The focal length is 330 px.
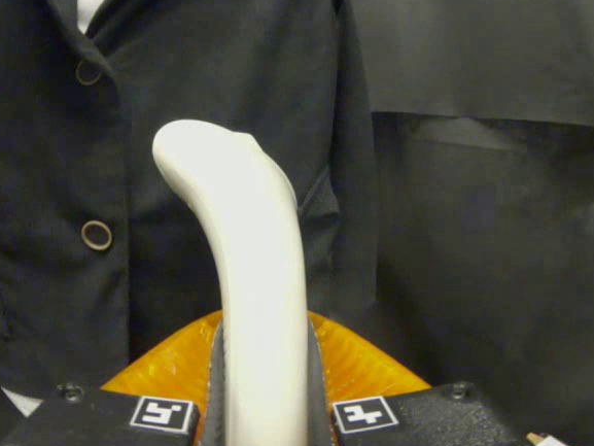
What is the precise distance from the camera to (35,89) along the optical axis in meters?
0.151

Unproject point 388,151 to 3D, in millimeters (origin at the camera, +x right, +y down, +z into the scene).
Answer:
(165, -141, 562)

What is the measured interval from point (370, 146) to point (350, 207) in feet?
0.236

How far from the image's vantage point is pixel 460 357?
1.661 feet

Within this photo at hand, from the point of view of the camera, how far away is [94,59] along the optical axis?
0.159m

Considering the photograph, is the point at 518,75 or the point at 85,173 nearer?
the point at 85,173

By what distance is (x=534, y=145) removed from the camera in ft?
1.166

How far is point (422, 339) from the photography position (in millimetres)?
573

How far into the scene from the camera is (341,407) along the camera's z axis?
0.073 meters

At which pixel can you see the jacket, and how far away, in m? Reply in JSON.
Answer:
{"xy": [37, 146], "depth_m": 0.166}

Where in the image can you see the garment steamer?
[245,290]

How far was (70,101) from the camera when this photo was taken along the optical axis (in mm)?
167

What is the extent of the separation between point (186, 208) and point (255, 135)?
80mm

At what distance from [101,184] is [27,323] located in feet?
0.500

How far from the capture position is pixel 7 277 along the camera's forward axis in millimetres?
174

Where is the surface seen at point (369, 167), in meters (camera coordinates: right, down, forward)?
(0.072, -0.062, 0.319)

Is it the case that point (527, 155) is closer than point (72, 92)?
No

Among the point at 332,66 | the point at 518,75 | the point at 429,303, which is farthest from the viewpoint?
the point at 429,303
